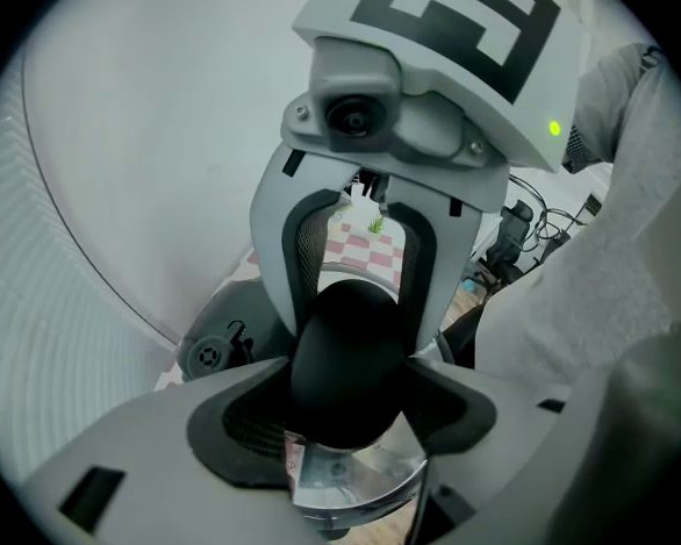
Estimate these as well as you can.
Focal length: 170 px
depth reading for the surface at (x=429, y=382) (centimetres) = 6.1
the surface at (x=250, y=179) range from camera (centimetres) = 53.1
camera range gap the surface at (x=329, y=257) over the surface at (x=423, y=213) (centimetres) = 46.1
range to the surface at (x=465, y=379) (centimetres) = 5.0
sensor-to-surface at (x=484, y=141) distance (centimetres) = 5.6
